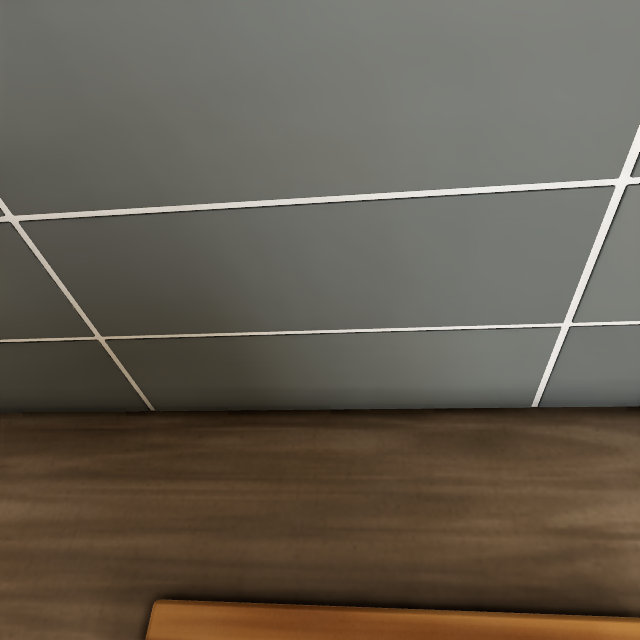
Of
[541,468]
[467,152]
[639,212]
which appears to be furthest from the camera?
[541,468]

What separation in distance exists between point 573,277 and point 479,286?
5.0 centimetres

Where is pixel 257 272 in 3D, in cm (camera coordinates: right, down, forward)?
(-3.6, -2.7, 30.2)

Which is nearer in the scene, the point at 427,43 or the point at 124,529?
the point at 427,43

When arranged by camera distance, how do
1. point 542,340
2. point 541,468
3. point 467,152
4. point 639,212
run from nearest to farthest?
point 467,152, point 639,212, point 542,340, point 541,468

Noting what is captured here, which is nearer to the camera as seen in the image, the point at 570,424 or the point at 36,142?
the point at 36,142

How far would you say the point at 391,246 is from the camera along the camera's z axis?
280 millimetres

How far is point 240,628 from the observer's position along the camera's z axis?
1.042 feet

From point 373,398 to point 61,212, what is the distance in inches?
9.76

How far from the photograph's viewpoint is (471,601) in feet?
1.070

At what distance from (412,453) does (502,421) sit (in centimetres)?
7.3

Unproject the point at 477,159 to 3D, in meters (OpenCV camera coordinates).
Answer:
(0.071, -0.072, 0.236)

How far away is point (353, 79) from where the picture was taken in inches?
8.30

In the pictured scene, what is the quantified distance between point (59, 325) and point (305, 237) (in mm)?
189

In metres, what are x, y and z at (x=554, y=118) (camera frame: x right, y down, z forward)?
(0.098, -0.084, 0.219)

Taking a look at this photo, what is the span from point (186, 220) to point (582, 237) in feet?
0.668

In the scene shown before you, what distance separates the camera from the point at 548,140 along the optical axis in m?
0.227

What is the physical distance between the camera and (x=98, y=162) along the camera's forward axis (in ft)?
0.816

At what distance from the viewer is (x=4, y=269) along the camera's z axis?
0.312 metres

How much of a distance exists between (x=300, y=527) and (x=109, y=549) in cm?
13.7

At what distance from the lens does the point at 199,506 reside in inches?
15.16

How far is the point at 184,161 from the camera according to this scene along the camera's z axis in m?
0.246

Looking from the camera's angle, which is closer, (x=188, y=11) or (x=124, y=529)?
(x=188, y=11)
